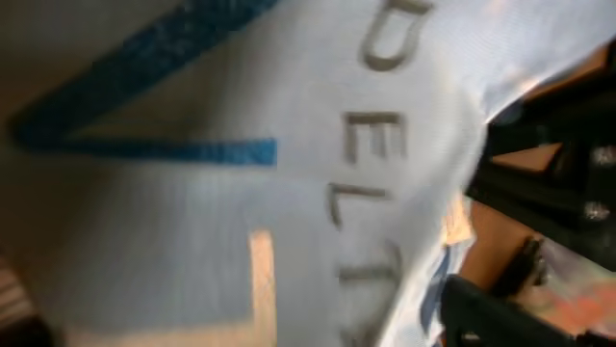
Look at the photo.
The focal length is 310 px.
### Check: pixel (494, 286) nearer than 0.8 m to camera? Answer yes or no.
yes

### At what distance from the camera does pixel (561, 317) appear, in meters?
approx. 0.371 m

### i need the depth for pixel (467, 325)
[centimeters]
approx. 8.1 cm

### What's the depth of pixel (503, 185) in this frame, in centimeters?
approx. 15.1 cm

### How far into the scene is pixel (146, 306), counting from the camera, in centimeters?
approx. 8.2 cm

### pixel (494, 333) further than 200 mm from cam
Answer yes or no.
no

